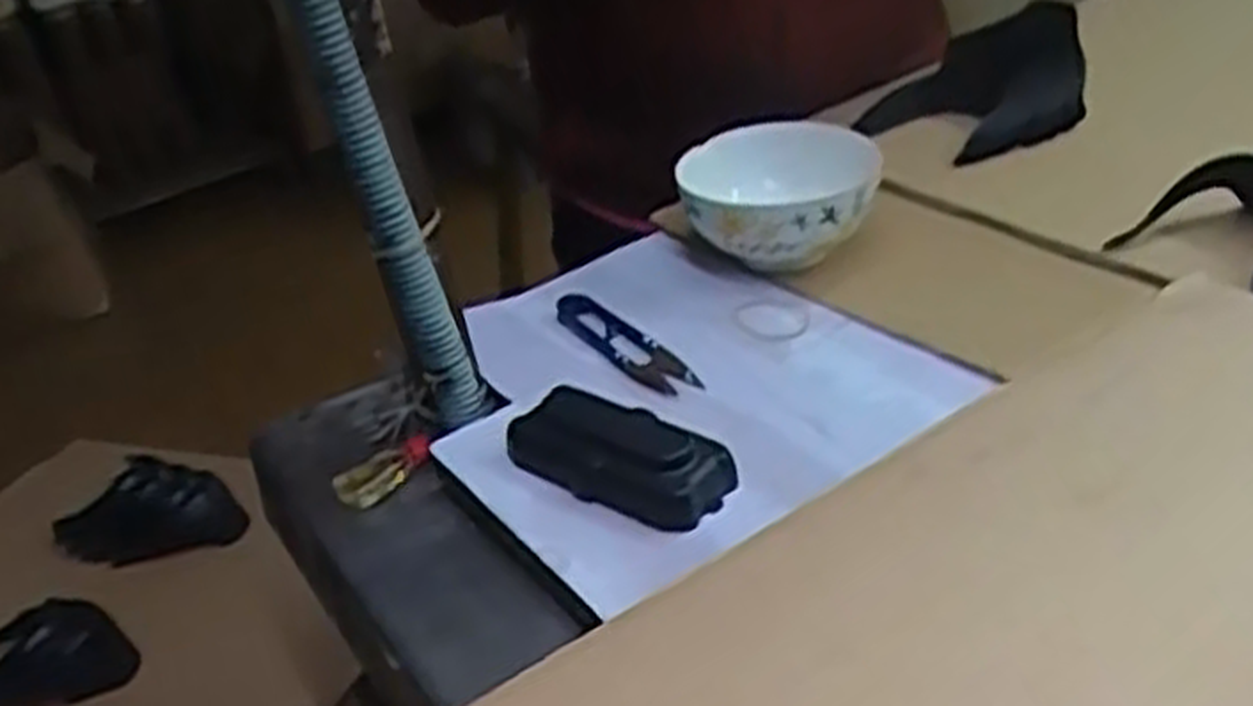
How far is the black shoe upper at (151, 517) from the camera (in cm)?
107.4
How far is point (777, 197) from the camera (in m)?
0.695
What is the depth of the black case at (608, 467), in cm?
57.7
